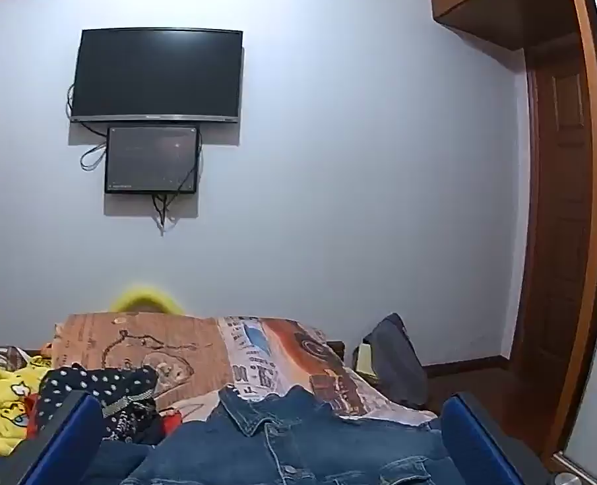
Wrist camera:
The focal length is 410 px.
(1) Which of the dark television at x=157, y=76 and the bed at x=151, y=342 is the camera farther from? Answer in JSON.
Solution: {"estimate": "dark television"}
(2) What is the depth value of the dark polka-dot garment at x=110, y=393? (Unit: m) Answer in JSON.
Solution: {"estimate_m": 0.58}
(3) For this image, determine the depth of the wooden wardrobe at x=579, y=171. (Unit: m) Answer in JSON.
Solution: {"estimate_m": 1.78}
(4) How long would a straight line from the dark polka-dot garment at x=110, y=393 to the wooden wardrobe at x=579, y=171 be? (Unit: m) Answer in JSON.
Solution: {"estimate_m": 2.28}
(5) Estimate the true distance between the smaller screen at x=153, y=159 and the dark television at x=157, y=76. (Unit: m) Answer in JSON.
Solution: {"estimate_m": 0.36}
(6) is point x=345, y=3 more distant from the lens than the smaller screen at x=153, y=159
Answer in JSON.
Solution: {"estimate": true}
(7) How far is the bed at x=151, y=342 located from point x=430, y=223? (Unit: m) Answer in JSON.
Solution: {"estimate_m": 1.61}
